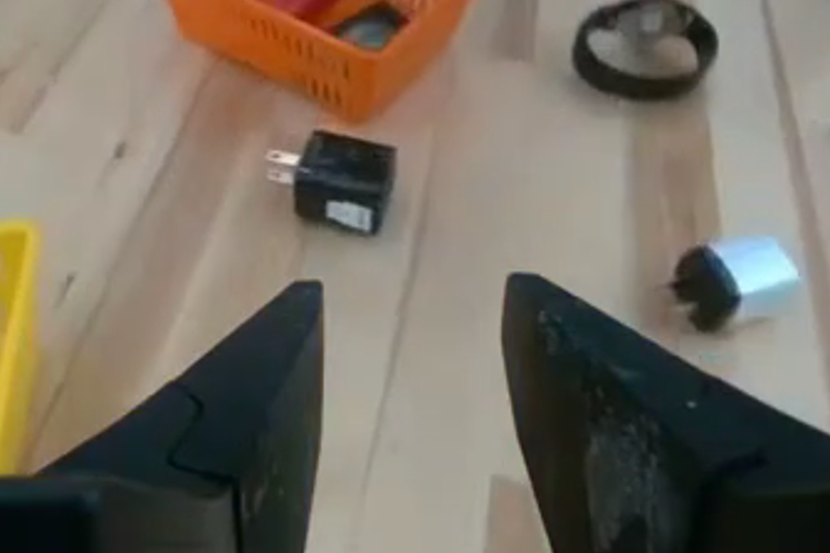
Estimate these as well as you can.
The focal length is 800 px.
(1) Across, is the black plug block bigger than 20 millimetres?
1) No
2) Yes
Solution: 2) Yes
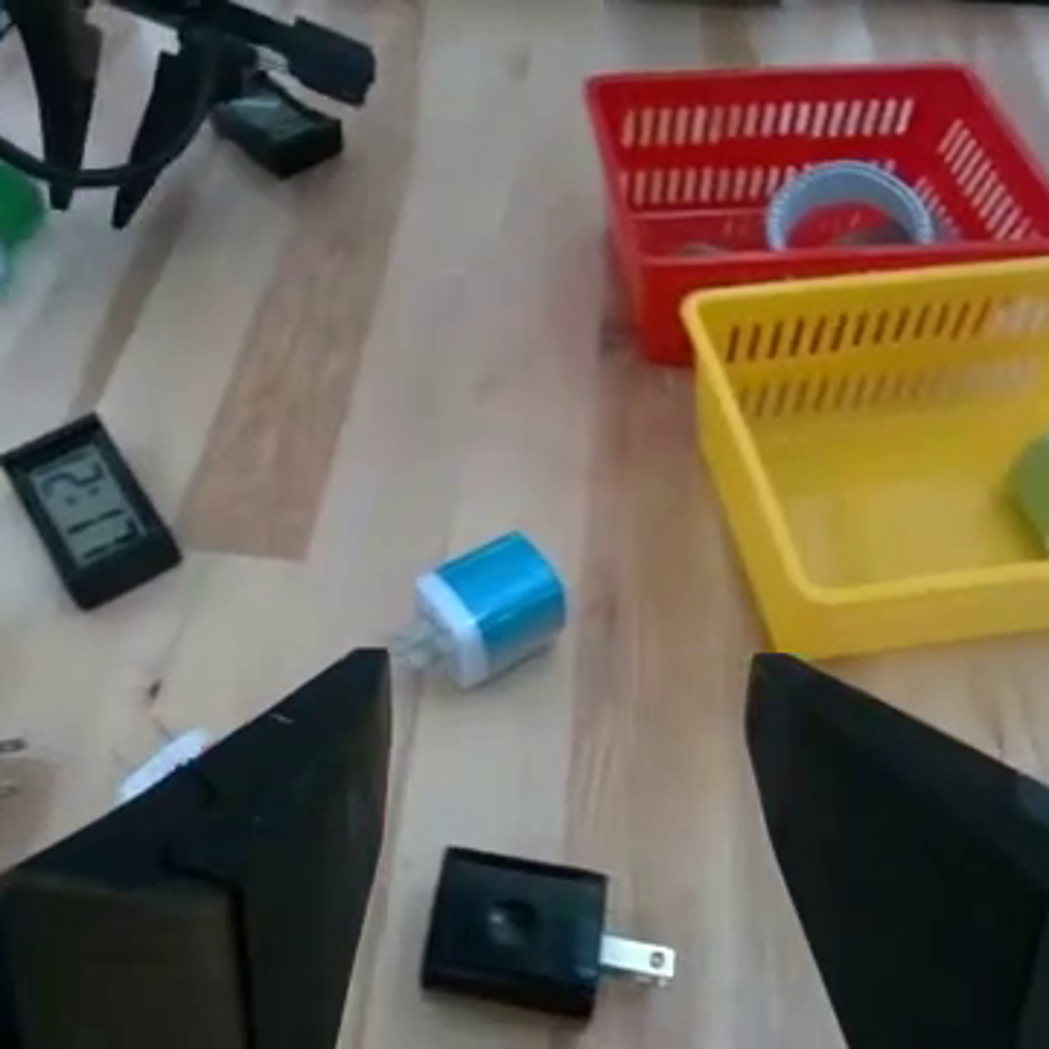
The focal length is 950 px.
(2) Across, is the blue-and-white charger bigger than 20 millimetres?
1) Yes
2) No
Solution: 1) Yes
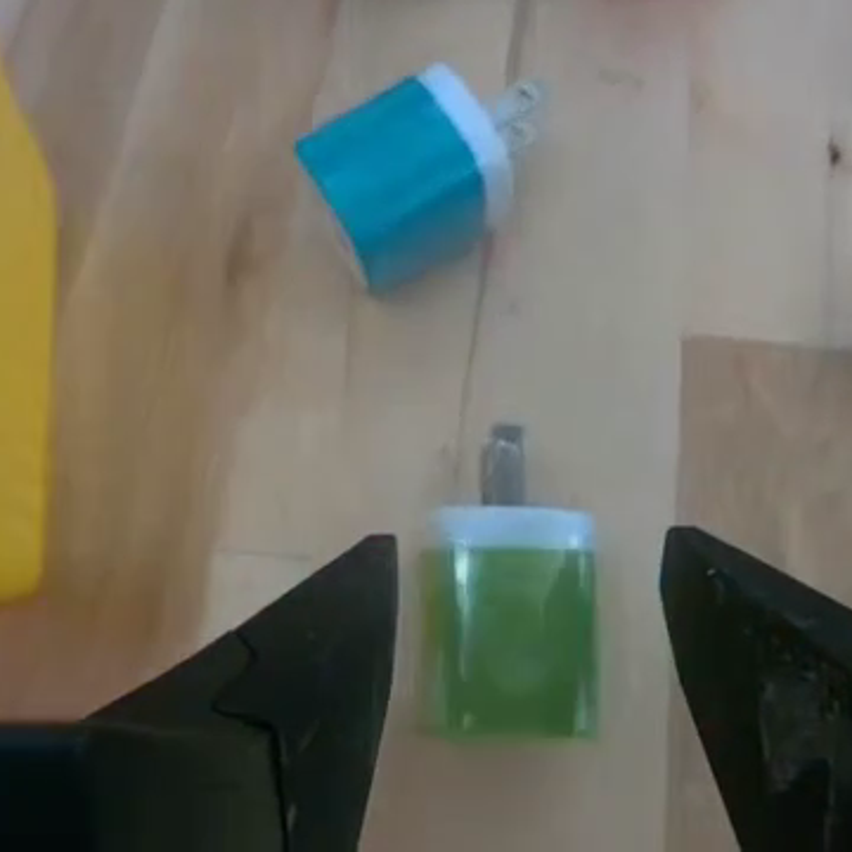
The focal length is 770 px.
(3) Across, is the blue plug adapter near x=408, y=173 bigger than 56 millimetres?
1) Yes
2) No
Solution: 2) No
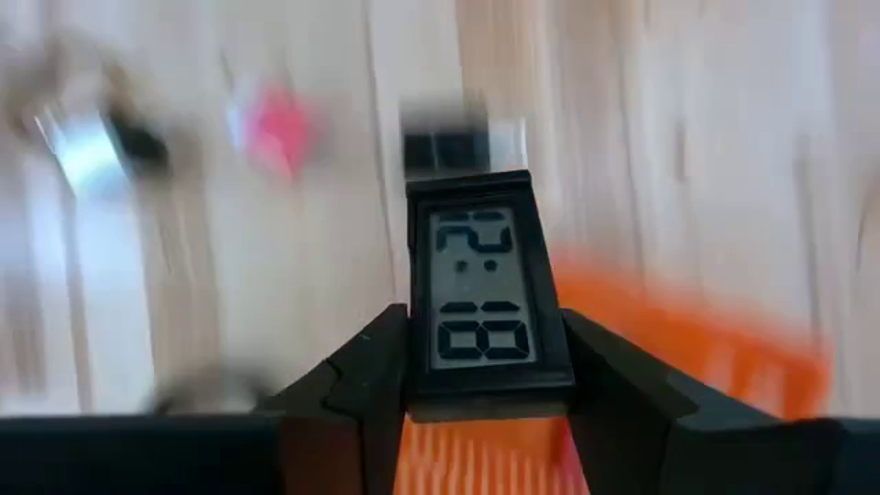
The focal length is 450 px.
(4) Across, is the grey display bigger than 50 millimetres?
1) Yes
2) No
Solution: 2) No
